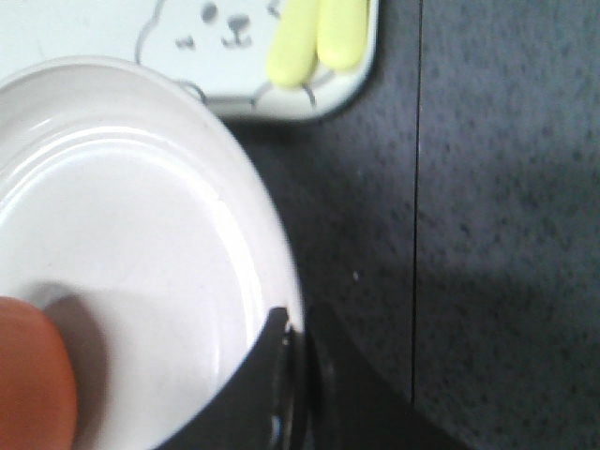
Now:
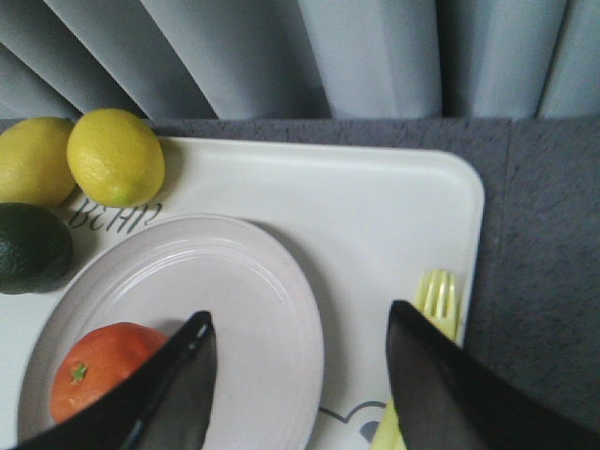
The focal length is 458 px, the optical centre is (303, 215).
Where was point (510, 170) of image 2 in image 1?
out of view
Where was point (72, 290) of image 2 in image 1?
out of view
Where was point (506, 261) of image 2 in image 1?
out of view
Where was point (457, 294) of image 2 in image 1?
out of view
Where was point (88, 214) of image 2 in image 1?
out of view
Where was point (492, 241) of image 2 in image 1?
out of view
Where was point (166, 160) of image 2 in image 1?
out of view
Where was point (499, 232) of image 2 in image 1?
out of view
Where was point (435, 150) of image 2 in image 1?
out of view
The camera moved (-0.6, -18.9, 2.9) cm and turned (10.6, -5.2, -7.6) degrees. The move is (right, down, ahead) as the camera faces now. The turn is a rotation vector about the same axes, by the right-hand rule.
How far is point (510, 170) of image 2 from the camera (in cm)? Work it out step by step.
In image 1: out of view, so can't triangulate
Depth ~ 27.5 cm
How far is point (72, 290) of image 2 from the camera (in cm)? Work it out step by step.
In image 1: out of view, so can't triangulate
Depth ~ 31.8 cm
